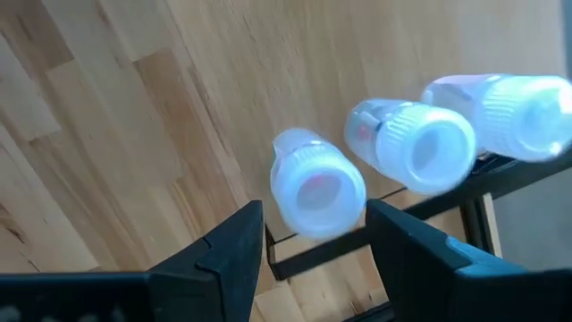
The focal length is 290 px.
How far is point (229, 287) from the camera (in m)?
0.065
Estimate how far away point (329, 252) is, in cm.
14.3
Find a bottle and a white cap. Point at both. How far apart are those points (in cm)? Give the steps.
Bottle: at (412, 139), depth ≈ 10.3 cm
White cap: at (316, 180), depth ≈ 10.2 cm
Offset in the image plane ≈ 3.7 cm
Depth offset = 10.3 - 10.2 = 0.1 cm
Distance = √(offset in the image plane² + depth offset²) = √(3.7² + 0.1²) = 3.7 cm
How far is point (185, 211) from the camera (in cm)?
30.9
